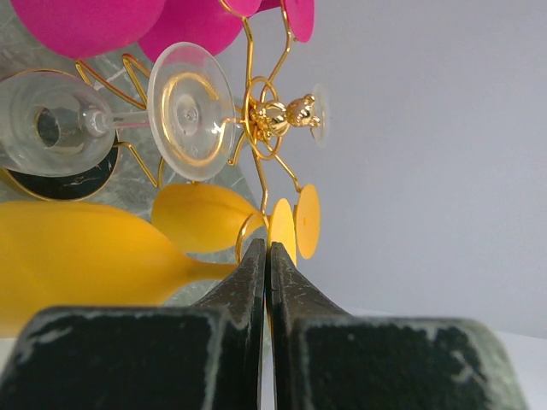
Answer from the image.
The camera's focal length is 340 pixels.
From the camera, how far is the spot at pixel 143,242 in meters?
0.177
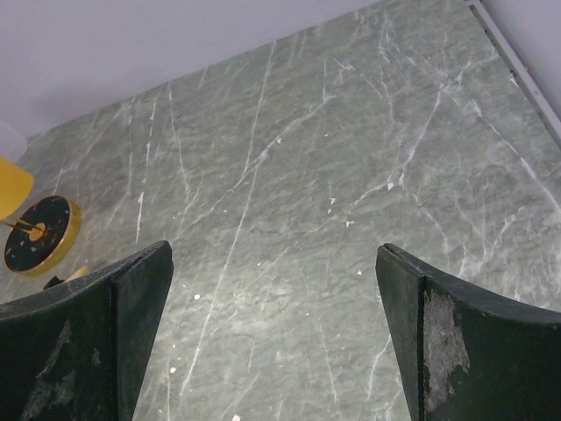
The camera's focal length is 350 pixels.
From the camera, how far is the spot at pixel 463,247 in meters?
0.385
